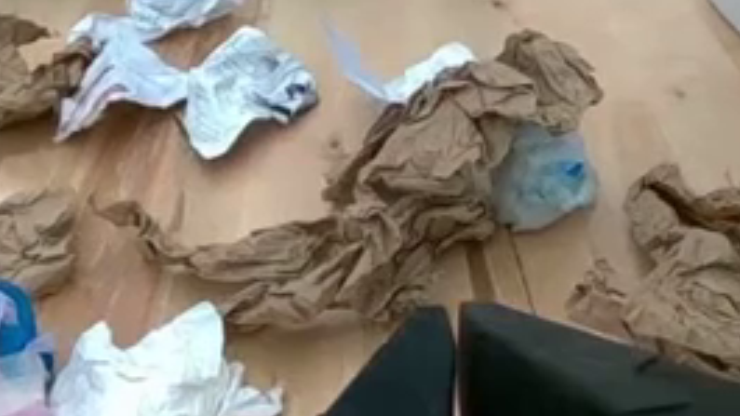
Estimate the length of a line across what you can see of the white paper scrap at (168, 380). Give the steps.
Actual size ≈ 6.5 cm
Edge pixels: (51, 404), (240, 367)
Size in the image = √((240 - 51)² + (404 - 367)²) = 193 px
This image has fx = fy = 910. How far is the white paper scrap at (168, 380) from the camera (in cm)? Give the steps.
Distance from the camera = focal length × actual size / size in the image = 910 × 6.5 / 193 = 30.6 cm
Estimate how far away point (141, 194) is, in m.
0.409
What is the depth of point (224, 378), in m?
0.286
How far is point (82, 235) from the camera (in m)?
0.391
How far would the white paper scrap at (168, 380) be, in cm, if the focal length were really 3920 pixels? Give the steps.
Distance from the camera = focal length × actual size / size in the image = 3920 × 6.5 / 193 = 132.0 cm
